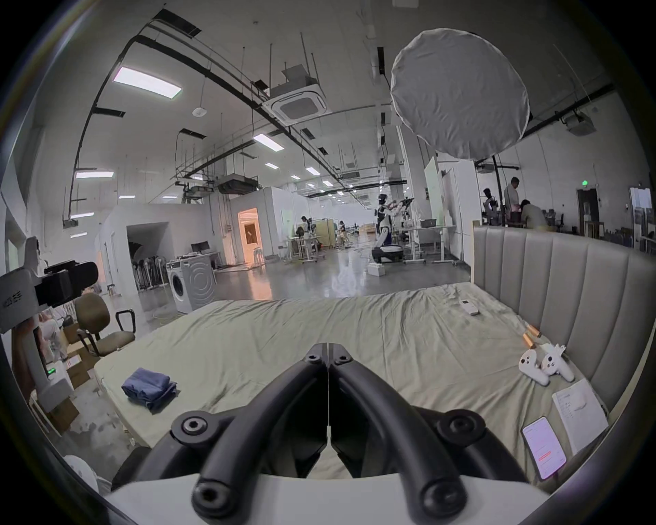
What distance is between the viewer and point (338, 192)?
7229 mm

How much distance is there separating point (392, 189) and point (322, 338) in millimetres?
7128

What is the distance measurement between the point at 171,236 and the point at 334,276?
627.7cm

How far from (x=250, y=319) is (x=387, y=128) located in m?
7.61

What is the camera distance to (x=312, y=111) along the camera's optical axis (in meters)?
2.94

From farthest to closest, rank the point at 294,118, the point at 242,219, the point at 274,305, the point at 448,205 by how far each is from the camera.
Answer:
the point at 242,219 > the point at 448,205 > the point at 294,118 > the point at 274,305

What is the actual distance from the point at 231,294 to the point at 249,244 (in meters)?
4.53

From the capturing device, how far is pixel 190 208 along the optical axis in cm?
638.4

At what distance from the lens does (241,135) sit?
5.53m

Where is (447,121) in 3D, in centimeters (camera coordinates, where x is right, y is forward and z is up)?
(69.5, 79.3, 82.8)

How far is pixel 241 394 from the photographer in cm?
45.0

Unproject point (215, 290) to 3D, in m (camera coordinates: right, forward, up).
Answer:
(-1.818, 2.772, -0.446)

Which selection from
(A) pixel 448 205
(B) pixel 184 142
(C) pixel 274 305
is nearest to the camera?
(C) pixel 274 305

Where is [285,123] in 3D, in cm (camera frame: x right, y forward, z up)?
(-86.7, 319.0, 280.1)

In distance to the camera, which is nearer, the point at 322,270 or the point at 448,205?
the point at 448,205

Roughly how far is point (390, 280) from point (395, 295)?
1951mm

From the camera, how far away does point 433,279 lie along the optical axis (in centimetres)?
258.5

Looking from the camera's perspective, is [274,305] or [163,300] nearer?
[274,305]

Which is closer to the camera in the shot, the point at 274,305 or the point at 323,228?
the point at 274,305

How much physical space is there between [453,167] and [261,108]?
3839 mm

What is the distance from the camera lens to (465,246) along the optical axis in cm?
276.2

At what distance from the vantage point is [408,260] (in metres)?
3.81

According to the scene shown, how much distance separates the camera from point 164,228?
557.3 cm
